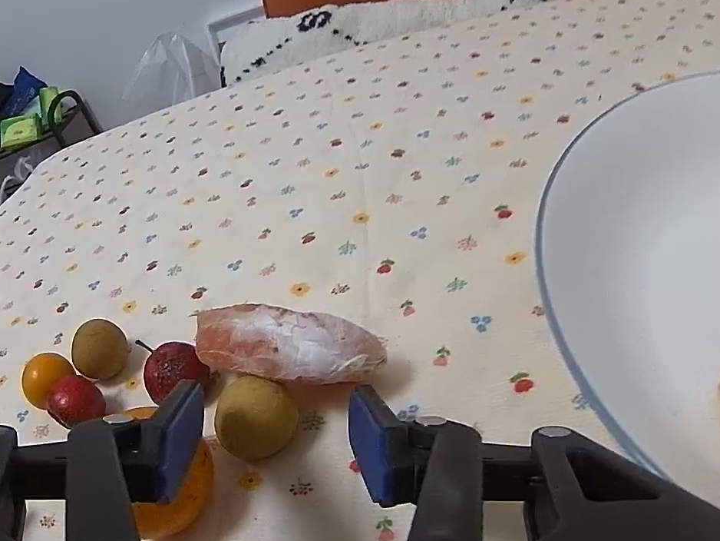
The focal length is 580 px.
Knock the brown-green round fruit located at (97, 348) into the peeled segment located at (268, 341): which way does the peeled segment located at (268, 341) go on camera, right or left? right
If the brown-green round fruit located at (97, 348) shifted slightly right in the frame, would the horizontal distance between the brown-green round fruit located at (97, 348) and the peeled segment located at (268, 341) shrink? yes
